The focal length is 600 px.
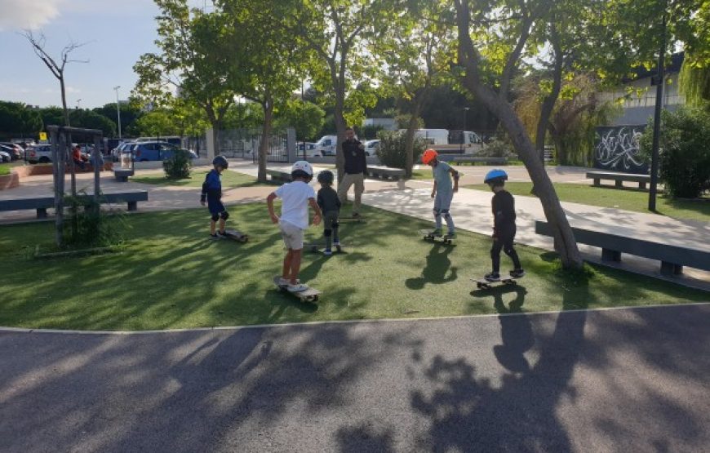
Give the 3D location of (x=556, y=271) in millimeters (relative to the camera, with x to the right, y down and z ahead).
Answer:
(2725, 608, 8094)

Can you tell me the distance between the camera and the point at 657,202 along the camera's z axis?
15648mm

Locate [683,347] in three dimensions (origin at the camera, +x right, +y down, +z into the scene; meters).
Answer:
(2.91, 1.07, 5.29)

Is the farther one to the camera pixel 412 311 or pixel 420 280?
pixel 420 280

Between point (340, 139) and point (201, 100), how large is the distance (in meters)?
11.2

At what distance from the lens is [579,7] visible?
1299 cm

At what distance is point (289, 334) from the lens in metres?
5.61

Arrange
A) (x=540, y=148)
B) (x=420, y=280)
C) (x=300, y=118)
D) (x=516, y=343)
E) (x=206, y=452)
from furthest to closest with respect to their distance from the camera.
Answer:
(x=300, y=118), (x=540, y=148), (x=420, y=280), (x=516, y=343), (x=206, y=452)

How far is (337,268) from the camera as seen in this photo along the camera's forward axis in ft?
27.8

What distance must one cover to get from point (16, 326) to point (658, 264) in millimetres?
8201

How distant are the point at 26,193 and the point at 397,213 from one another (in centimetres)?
1246

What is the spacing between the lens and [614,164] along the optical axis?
2867 cm

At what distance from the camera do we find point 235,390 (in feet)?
14.4

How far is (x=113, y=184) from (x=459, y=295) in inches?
784

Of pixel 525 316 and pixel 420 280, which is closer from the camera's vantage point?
pixel 525 316

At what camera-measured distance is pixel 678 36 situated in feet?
40.7

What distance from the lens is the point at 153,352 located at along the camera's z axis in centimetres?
515

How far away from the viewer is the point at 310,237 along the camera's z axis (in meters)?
10.9

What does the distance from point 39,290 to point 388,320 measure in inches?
169

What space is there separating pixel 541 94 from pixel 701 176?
5.71m

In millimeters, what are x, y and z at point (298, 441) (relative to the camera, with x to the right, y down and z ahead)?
(-348, 1318, 3668)

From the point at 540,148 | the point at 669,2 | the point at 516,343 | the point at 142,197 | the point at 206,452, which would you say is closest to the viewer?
the point at 206,452

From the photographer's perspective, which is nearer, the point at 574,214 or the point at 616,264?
the point at 616,264
